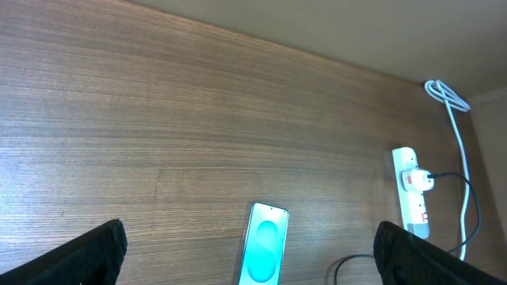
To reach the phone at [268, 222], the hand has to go right.
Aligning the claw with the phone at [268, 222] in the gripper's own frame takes 0.024 m to the right and 0.235 m down.
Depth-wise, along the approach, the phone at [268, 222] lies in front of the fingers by 0.255 m.
